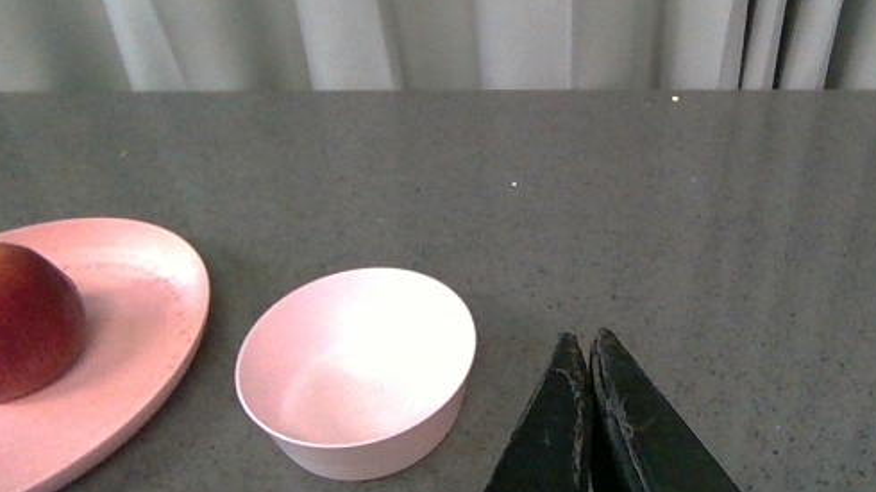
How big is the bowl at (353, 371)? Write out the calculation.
Real size ≈ 12.2 cm
Opposite edges: (282, 448), (445, 285)
Size in pixels = √((445 − 282)² + (448 − 285)²) = 231 px
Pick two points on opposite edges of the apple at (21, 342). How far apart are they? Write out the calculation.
Real size ≈ 8.1 cm
Opposite edges: (21, 246), (21, 396)
Size in pixels = 396 − 246 = 150 px
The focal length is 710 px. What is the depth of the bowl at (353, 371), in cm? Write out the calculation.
Depth = focal length × real size / size in pixels = 710 × 12.2 / 231 = 37.5 cm
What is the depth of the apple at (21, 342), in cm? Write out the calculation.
Depth = focal length × real size / size in pixels = 710 × 8.1 / 150 = 38.3 cm
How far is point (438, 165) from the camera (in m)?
0.606
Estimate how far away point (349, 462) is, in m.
0.332
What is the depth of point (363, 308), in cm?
41.9
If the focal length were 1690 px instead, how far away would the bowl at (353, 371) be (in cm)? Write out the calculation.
Depth = focal length × real size / size in pixels = 1690 × 12.2 / 231 = 89.3 cm
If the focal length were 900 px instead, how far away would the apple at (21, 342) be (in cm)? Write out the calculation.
Depth = focal length × real size / size in pixels = 900 × 8.1 / 150 = 48.6 cm
